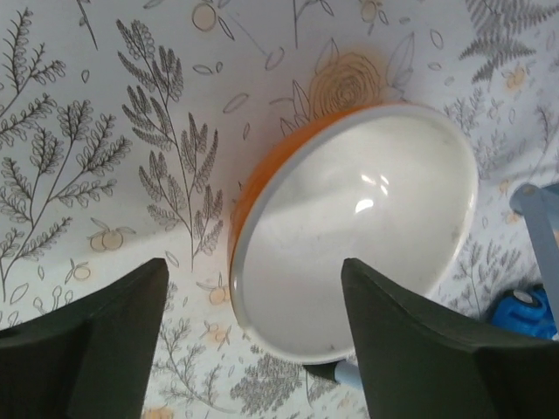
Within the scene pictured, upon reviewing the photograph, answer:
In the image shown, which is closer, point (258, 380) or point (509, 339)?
point (509, 339)

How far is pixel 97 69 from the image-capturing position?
131 millimetres

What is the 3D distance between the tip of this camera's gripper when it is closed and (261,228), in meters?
0.037

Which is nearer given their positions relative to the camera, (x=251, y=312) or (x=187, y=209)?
(x=251, y=312)

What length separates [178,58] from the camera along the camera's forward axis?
0.467 ft

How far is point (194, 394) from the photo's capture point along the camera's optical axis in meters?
0.227

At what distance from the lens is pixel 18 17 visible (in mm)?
115

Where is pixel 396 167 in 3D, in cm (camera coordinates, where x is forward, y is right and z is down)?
(18.5, 5.7, -2.1)

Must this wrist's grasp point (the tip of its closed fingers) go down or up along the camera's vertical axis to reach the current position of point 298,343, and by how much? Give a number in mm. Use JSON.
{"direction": "down", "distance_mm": 38}

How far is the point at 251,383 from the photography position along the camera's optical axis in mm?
246

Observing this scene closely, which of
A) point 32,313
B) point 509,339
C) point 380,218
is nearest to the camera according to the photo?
point 509,339

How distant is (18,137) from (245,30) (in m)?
0.094

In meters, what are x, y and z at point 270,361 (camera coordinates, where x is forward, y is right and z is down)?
(0.245, -0.006, 0.100)

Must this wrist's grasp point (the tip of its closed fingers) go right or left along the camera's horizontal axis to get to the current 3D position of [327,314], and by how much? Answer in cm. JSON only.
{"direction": "right", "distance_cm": 3.3}

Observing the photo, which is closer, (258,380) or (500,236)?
(258,380)

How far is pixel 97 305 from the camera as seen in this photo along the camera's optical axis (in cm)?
9.1

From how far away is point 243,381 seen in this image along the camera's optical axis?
0.792 feet

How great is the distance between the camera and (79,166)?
14.2 cm

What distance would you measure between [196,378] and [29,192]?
5.68 inches

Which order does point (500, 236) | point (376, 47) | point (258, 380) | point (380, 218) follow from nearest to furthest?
point (376, 47), point (380, 218), point (258, 380), point (500, 236)

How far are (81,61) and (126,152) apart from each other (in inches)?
1.42

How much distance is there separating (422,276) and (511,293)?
211 millimetres

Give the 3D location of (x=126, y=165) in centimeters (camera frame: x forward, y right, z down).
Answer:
(15.0, -6.3, -1.8)

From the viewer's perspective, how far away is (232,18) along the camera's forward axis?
145 mm

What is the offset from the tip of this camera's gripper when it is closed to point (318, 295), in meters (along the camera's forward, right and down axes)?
(0.042, 0.029, 0.023)

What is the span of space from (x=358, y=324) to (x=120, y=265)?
108mm

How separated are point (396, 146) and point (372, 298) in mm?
88
